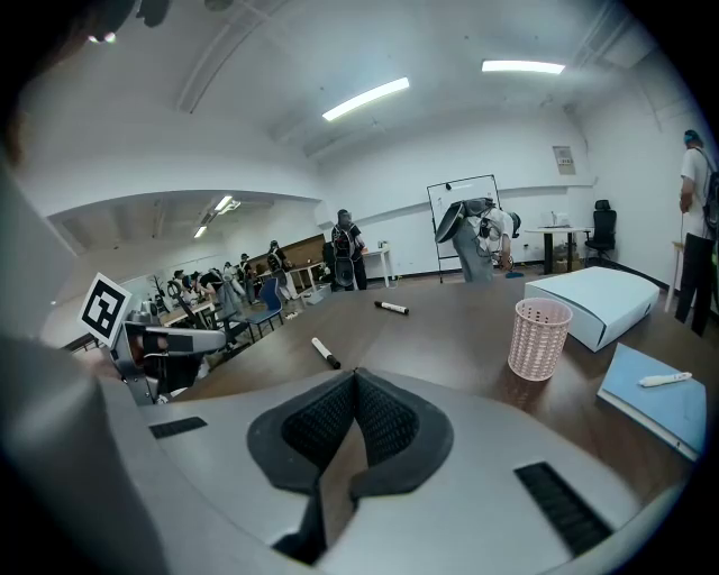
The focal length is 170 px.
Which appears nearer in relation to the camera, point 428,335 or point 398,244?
point 428,335

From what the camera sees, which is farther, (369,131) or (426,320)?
(369,131)

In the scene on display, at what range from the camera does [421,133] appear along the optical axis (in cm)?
245.1

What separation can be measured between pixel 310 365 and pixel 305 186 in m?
3.687

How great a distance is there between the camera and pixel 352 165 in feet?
10.500

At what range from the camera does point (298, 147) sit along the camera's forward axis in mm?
2910

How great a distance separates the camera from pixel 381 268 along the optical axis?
376.3 centimetres

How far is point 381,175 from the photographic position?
3.048 meters

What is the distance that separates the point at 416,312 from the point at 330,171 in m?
4.069

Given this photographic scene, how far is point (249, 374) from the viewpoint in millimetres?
341

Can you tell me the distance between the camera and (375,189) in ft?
10.460

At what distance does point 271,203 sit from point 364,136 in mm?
2982

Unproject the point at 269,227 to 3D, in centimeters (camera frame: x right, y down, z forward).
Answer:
(-253.0, -164.6, 438.2)

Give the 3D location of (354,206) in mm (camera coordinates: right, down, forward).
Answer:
(-75, -1721, 3492)

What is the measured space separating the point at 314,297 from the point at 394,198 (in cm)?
250.8

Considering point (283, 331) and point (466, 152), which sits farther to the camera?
point (466, 152)

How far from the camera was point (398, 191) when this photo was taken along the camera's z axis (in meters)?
3.017
